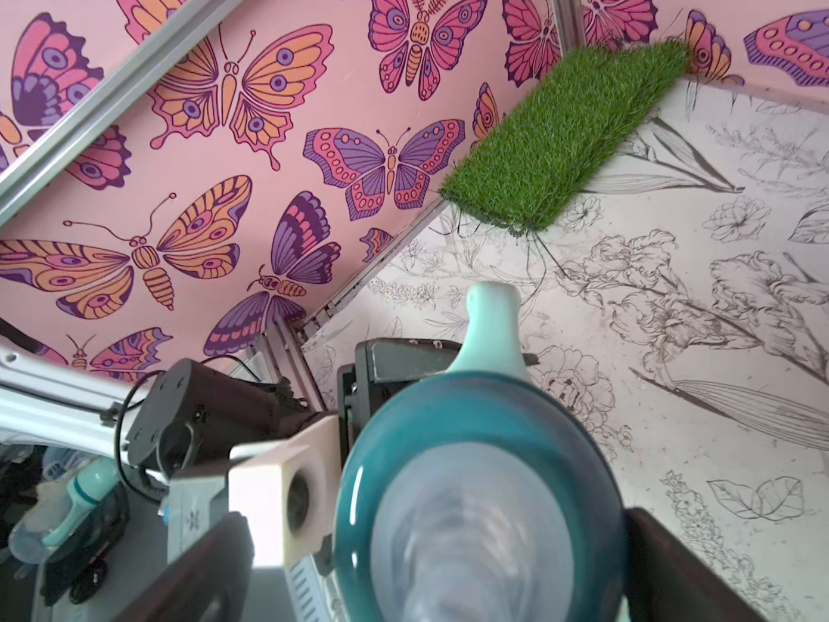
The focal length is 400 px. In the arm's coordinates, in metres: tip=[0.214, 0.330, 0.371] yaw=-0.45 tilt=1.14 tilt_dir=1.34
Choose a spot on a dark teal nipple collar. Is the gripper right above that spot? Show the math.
Dark teal nipple collar: pixel (480, 443)
Where the gripper would land: (433, 534)
Offset right in the picture ≈ 0.019 m
Offset up in the picture ≈ 0.013 m
Picture right, in the arm's axes = (cos(yaw), sin(yaw)) = (cos(-0.45), sin(-0.45)) = (0.900, -0.435)
Picture up, in the arm's axes = (-sin(yaw), cos(yaw)) = (0.435, 0.900)
Move = offset right × picture right + offset up × picture up = 0.019 × (0.900, -0.435) + 0.013 × (0.435, 0.900) = (0.023, 0.003) m
Target = tip + move = (0.214, 0.330) + (0.023, 0.003) = (0.237, 0.333) m
Distance to move = √(0.023² + 0.003²) = 0.023 m
Lined up (within 0.02 m)? 0.023 ≥ 0.02, so no
